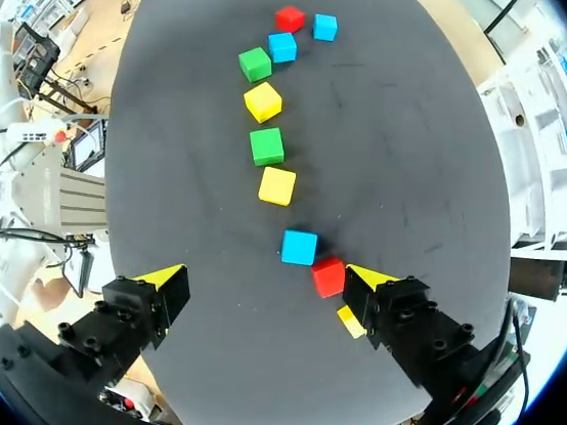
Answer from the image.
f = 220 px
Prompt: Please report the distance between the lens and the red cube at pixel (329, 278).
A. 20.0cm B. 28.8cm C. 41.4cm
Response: A

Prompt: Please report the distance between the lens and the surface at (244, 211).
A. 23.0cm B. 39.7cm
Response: A

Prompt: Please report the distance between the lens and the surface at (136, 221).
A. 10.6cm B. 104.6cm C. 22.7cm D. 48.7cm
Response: C

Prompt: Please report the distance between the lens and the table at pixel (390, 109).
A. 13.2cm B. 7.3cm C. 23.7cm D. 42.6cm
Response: C

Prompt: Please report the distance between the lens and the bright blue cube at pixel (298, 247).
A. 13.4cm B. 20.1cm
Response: B

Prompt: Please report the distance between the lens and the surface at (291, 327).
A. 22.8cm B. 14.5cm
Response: A

